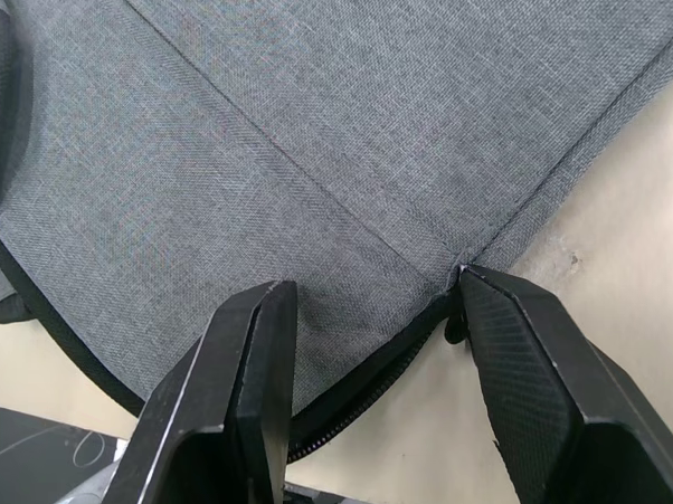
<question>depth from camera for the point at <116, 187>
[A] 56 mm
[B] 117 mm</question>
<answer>[B] 117 mm</answer>
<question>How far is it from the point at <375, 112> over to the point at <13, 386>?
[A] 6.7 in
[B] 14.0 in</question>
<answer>[A] 6.7 in</answer>
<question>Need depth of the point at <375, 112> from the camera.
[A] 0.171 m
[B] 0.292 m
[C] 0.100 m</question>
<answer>[C] 0.100 m</answer>
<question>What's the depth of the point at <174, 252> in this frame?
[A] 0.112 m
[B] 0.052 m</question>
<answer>[A] 0.112 m</answer>
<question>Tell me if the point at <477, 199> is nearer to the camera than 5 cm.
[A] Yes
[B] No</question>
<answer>[B] No</answer>
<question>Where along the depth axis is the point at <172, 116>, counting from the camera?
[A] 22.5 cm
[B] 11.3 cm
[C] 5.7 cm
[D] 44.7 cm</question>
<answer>[B] 11.3 cm</answer>
